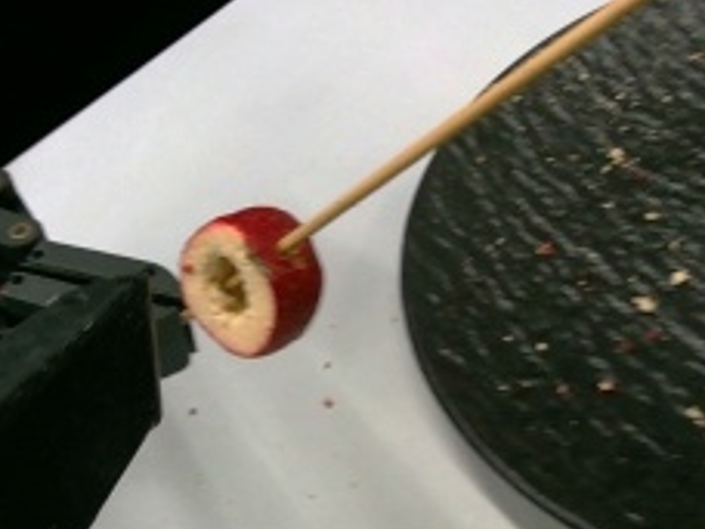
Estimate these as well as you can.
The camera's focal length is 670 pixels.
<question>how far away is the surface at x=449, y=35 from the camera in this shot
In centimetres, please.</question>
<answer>32.3 cm.</answer>
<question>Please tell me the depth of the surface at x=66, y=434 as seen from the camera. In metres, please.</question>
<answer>0.074 m.</answer>
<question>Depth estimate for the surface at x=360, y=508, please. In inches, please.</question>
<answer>7.4 in.</answer>
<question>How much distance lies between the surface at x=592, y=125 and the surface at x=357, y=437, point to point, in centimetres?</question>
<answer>12.7 cm.</answer>
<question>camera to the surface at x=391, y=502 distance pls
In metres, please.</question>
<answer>0.186 m.</answer>
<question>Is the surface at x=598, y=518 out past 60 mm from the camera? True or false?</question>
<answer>True.</answer>
